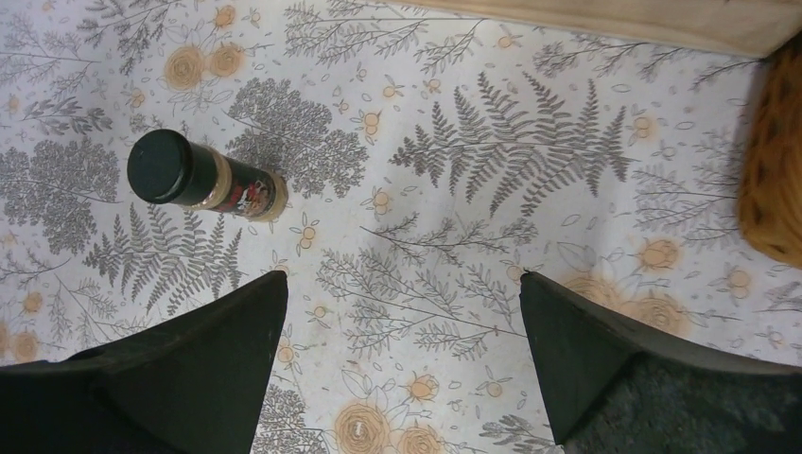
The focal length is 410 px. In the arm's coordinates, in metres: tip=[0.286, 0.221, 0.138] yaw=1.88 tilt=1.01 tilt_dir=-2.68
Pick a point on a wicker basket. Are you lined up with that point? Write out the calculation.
Wicker basket: at (770, 194)
Spot straight below the gripper: (451, 279)
Error right in the picture ≈ 0.167 m
Error up in the picture ≈ 0.043 m
Picture right, in the arm's axes = (cos(yaw), sin(yaw)) = (cos(1.88), sin(1.88)) = (-0.304, 0.953)
Picture up, in the arm's axes = (-sin(yaw), cos(yaw)) = (-0.953, -0.304)
Move = error right × picture right + error up × picture up = 0.167 × (-0.304, 0.953) + 0.043 × (-0.953, -0.304) = (-0.092, 0.146) m
Target = tip + move = (0.286, 0.221) + (-0.092, 0.146) = (0.194, 0.367) m
Distance to move = √((-0.092)² + 0.146²) = 0.173 m
Lined up (within 0.02 m)? 0.173 ≥ 0.02, so no
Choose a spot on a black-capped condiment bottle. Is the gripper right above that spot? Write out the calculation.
Black-capped condiment bottle: at (182, 174)
Spot straight below the gripper: (451, 279)
Error right in the picture ≈ -0.126 m
Error up in the picture ≈ 0.053 m
Picture right, in the arm's axes = (cos(yaw), sin(yaw)) = (cos(1.88), sin(1.88)) = (-0.304, 0.953)
Picture up, in the arm's axes = (-sin(yaw), cos(yaw)) = (-0.953, -0.304)
Move = error right × picture right + error up × picture up = -0.126 × (-0.304, 0.953) + 0.053 × (-0.953, -0.304) = (-0.012, -0.136) m
Target = tip + move = (0.286, 0.221) + (-0.012, -0.136) = (0.274, 0.085) m
Distance to move = √((-0.012)² + (-0.136)²) = 0.137 m
Lined up (within 0.02 m)? 0.137 ≥ 0.02, so no
